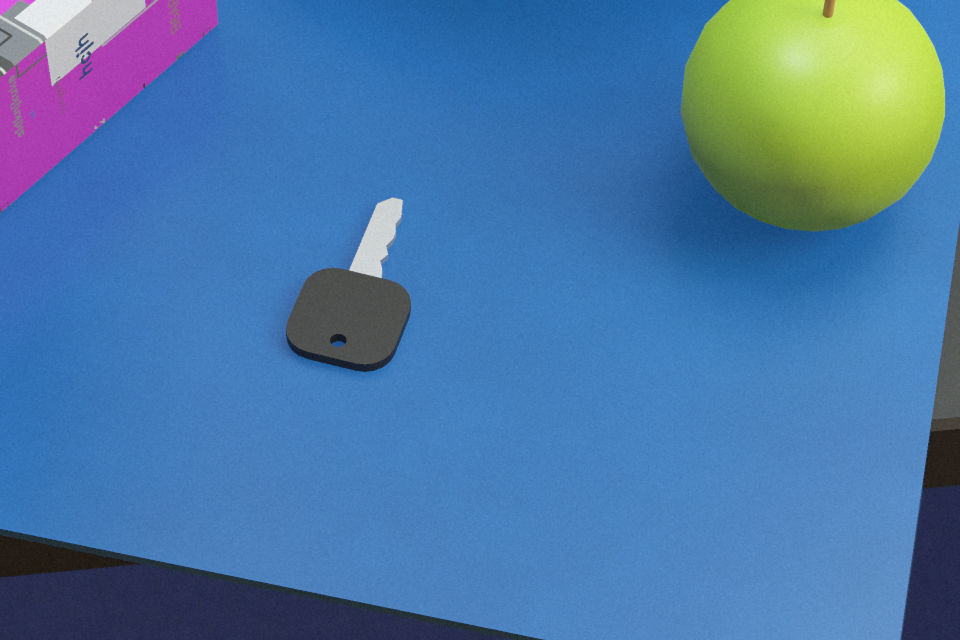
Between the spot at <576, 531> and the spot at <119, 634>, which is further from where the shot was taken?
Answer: spot at <119, 634>
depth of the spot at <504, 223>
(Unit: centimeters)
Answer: 63.3
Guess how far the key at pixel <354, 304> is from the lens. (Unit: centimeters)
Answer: 61.1
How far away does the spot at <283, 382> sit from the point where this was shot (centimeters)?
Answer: 60.0
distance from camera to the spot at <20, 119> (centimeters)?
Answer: 61.7
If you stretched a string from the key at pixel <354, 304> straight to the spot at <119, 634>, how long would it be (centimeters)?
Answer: 107.9
